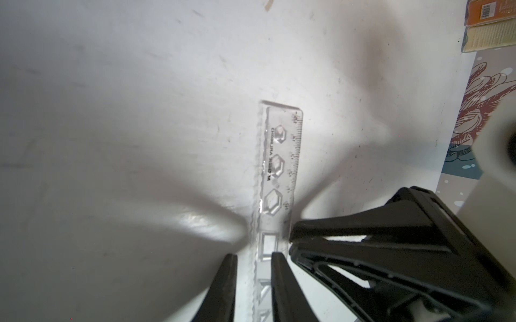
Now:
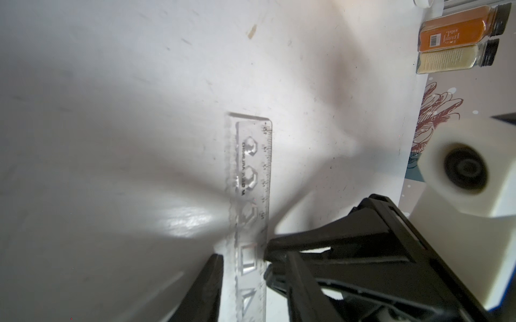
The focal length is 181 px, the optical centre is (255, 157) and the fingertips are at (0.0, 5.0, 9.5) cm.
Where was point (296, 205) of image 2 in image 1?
[318, 195]
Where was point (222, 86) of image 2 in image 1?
[236, 64]
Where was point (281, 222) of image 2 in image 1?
[305, 210]
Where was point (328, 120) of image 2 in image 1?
[354, 104]
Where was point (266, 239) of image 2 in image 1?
[289, 228]
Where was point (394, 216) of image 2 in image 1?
[437, 208]
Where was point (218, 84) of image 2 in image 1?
[233, 61]
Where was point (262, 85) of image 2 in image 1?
[280, 63]
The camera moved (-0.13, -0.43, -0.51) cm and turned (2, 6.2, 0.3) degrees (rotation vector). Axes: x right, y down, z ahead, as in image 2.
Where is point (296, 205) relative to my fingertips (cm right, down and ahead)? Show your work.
Same point in image 1: (318, 195)
Lens distortion: small
Corrected for the turn = (318, 195) rotated by (-2, -6.2, -0.3) degrees = (297, 200)
Disparity in y = 200 - 205 = -5 px, too small to triangulate
Depth by eye ≈ 14.2 cm
Right of the camera ≈ 3.3 cm
Down from the camera ≈ 3.5 cm
From the fingertips = (right, down, depth) - fingertips = (3.3, 3.5, 14.2) - (0.0, 5.0, 9.5) = (3.3, -1.5, 4.7) cm
Would closing now pinch that exact spot? no
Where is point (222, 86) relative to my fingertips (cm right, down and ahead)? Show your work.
Same point in image 1: (236, 64)
Lens distortion: small
Corrected for the turn = (236, 64) rotated by (-2, -6.2, -0.3) degrees = (216, 70)
Disparity in y = 70 - 86 = -16 px
Pixels from centre = 70 - 157 = -87 px
Depth = (focal length × move down - pixels from centre × move ahead) / disparity = (181 × (-0.43) - (-87) × (-0.51)) / (-16) = (-77.83 - 44.37) / (-16) = -122.2 / (-16) = 7.6 cm
Right of the camera ≈ -1.4 cm
Down from the camera ≈ -2.8 cm
From the fingertips = (right, down, depth) - fingertips = (-1.4, -2.8, 7.6) - (0.0, 5.0, 9.5) = (-1.4, -7.8, -1.9) cm
Would closing now pinch that exact spot? no
